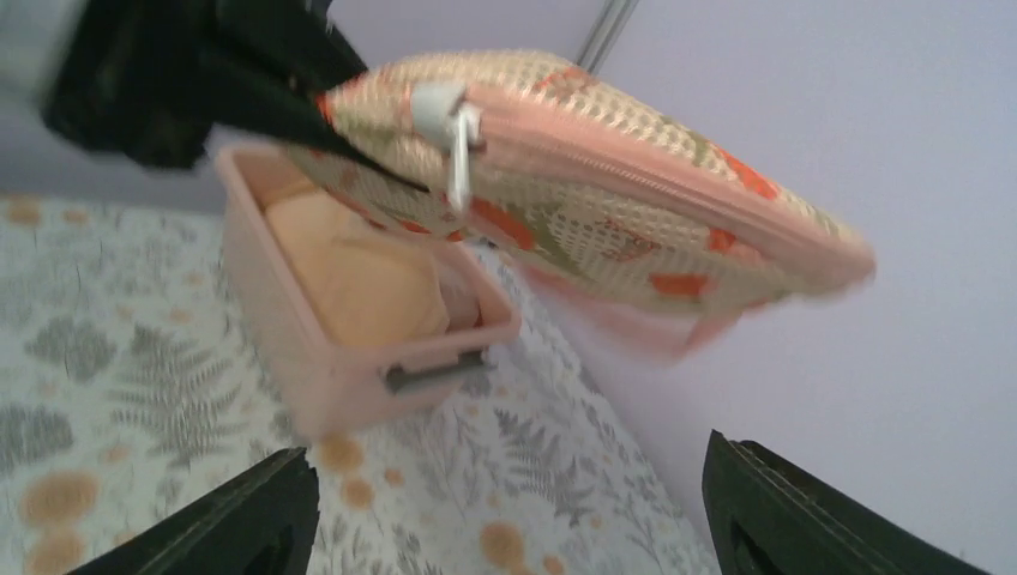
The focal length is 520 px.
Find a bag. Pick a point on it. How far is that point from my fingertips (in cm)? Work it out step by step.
Where the fingertips would meet: pixel (521, 475), depth ≈ 9.5 cm
Bag: pixel (637, 222), depth ≈ 10.9 cm
Forward = object depth − fingertip depth = 10.9 − 9.5 = 1.4 cm
Right of the fingertips ≈ 2.5 cm
Down from the fingertips ≈ -4.9 cm
Straight-line distance = √(forward² + right² + down²) = √(1.4² + 2.5² + (-4.9)²) = 5.7 cm
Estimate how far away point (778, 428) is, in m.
0.550
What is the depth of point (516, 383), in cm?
66.2
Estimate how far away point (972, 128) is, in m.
0.439
